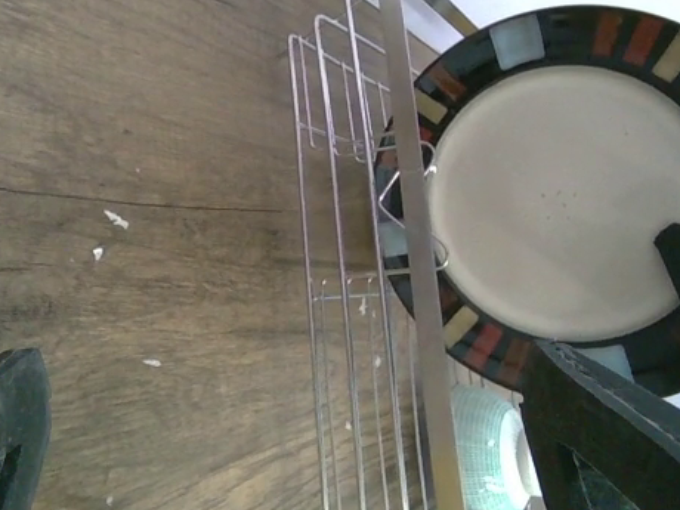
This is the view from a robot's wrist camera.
Q1. If a hand at the photo's centre reaches for the plate @ column 587, row 127, does it go right or left?
A1. right

Q2. If this picture were projected onto a screen, which side would the plate @ column 587, row 127 be on for the audience in front: left or right?
A2. right

